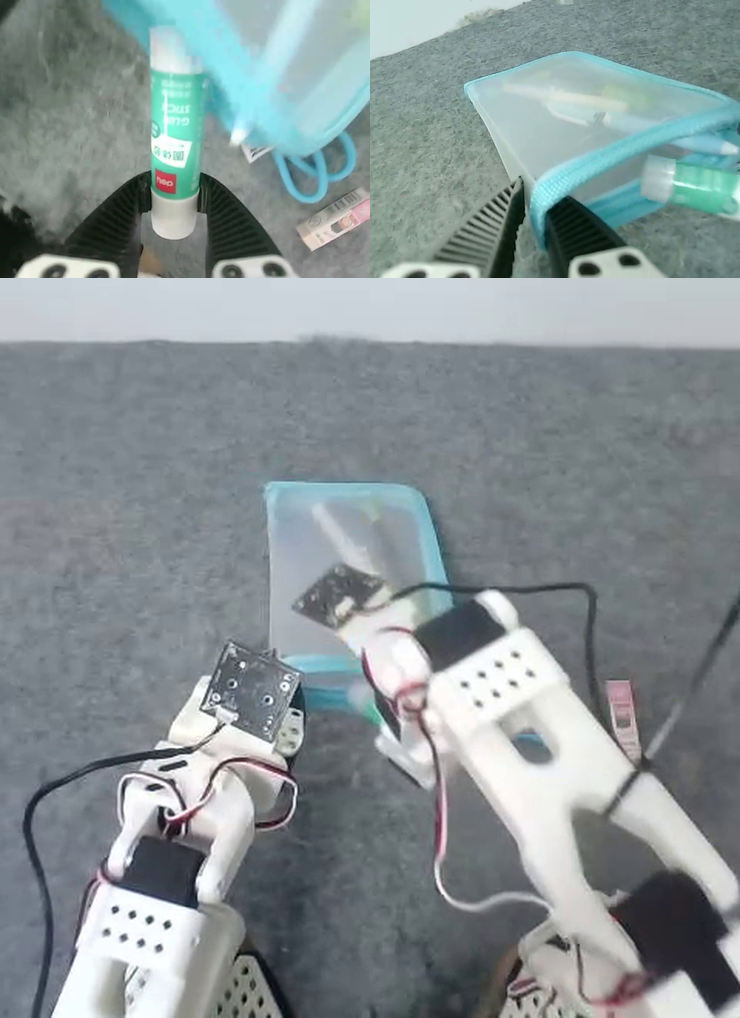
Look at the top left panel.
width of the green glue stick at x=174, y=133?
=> That'd be about 21mm.
